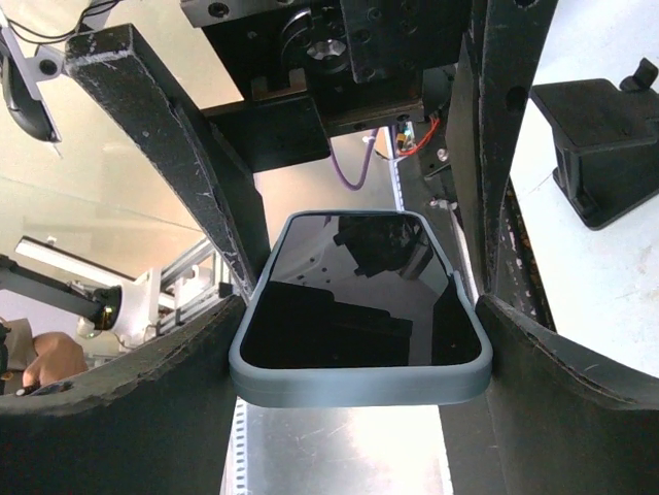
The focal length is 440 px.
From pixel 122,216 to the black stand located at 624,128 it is 1.783 metres.
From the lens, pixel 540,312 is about 0.383 metres away.
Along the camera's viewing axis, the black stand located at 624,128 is 0.275 metres out.
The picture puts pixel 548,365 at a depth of 0.083 metres.
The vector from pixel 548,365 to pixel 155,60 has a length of 0.129 metres.
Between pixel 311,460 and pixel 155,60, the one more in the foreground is pixel 155,60.
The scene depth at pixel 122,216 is 1.760 metres.
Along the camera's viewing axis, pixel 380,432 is 0.477 metres out.
